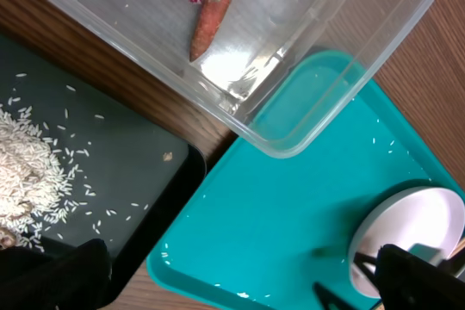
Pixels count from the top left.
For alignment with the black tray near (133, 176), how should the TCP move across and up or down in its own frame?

0.101 meters left, then 0.057 meters down

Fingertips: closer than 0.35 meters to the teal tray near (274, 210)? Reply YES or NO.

YES

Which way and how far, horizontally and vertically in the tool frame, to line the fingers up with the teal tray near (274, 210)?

0.035 meters right, then 0.123 meters down

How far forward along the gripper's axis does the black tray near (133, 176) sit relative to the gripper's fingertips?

0.149 meters

